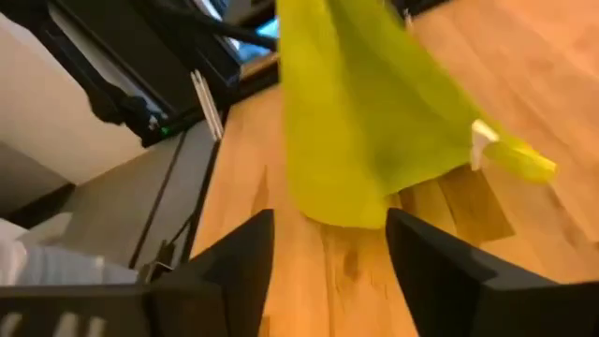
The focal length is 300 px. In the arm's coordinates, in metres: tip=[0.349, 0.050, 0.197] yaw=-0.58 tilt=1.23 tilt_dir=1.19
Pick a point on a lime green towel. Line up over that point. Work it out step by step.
Lime green towel: pixel (394, 154)
Going straight down, the gripper lands: below the picture
Gap right in the picture: about 0.018 m
Gap up in the picture: about 0.166 m
Picture right, in the arm's axes = (cos(yaw), sin(yaw)) = (cos(-0.58), sin(-0.58)) = (0.836, -0.548)
Picture up, in the arm's axes = (-sin(yaw), cos(yaw)) = (0.548, 0.836)
Move = gap right * picture right + gap up * picture up = 0.018 * (0.836, -0.548) + 0.166 * (0.548, 0.836) = (0.106, 0.129) m
New position = tip + move = (0.349, 0.050) + (0.106, 0.129) = (0.455, 0.179) m
Length of the move = sqrt(0.106^2 + 0.129^2) = 0.167 m
Lined up before moving (within 0.02 m)? 0.167 >= 0.02, so no
